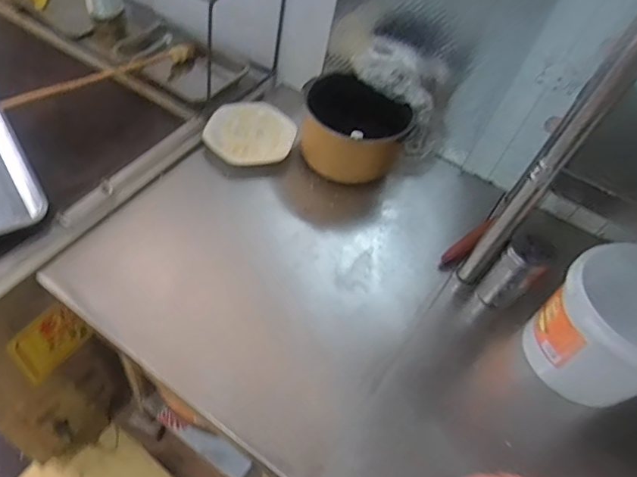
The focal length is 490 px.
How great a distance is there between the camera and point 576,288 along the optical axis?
0.784 m

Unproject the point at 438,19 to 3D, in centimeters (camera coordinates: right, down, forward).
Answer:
(20.9, -40.0, 99.4)

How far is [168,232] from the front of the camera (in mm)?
938

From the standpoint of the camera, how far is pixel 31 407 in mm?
1056

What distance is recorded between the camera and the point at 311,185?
3.496ft

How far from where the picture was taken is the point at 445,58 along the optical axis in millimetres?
1017

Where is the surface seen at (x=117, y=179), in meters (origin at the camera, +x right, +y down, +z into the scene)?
(-0.401, -0.115, 0.926)

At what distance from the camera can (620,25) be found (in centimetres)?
78.1

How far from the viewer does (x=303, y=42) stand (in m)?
1.158

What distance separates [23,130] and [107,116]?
18.0 cm

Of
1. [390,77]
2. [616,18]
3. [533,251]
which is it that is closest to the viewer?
[616,18]

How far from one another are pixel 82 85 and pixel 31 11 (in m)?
0.401

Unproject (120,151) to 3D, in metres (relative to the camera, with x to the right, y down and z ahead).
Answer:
(-0.453, -0.198, 1.073)

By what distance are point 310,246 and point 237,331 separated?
0.715 feet

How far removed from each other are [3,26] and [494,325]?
1.354 metres

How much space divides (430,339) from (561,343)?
0.191 m

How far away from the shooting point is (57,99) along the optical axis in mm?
1019

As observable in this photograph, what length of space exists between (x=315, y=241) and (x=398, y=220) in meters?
0.176

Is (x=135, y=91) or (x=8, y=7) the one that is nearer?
(x=135, y=91)

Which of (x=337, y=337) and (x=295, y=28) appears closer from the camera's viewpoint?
(x=337, y=337)

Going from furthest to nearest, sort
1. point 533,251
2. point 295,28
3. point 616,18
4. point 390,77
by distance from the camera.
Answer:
point 295,28
point 390,77
point 533,251
point 616,18

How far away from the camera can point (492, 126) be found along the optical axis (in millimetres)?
1045

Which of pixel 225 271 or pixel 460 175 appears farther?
pixel 460 175
